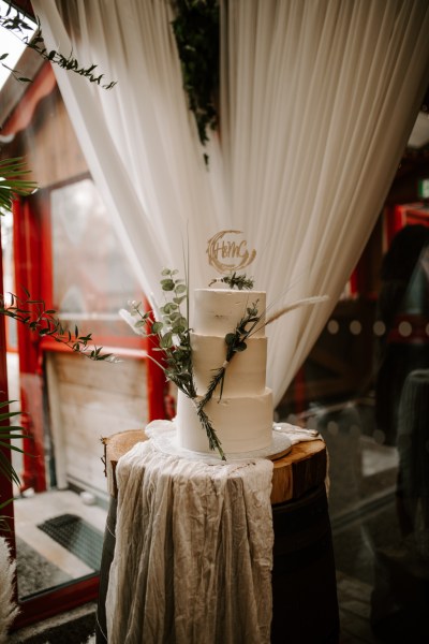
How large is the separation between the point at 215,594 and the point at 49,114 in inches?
77.5

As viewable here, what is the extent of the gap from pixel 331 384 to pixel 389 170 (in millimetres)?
2465

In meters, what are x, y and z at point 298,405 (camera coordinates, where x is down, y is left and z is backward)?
(0.53, -0.54, -2.99)

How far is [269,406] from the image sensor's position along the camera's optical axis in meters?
1.42

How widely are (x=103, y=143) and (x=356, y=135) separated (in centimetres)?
99

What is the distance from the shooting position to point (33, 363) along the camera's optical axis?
2.24 meters

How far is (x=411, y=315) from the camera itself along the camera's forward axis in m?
3.09

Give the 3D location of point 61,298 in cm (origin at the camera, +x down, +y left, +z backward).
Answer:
(-12, 79, -242)

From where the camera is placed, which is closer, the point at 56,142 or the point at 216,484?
the point at 216,484

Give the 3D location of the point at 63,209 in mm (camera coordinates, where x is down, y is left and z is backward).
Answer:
(-565, 759, -2359)

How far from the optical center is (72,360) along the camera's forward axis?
247 centimetres

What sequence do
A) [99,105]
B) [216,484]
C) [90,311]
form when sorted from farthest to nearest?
1. [90,311]
2. [99,105]
3. [216,484]

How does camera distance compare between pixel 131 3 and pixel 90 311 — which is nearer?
pixel 131 3

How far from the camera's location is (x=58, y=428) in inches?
91.7

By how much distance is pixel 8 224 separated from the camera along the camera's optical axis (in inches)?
78.9

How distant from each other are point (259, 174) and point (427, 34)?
2.63 feet

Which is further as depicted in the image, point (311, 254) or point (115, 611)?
point (311, 254)

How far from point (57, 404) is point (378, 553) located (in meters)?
1.64

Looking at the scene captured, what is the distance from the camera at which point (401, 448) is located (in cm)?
239

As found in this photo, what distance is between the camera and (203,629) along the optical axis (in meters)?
1.14

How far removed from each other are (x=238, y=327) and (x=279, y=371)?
73 cm

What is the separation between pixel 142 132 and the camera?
198 cm

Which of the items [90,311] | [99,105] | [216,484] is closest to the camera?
[216,484]
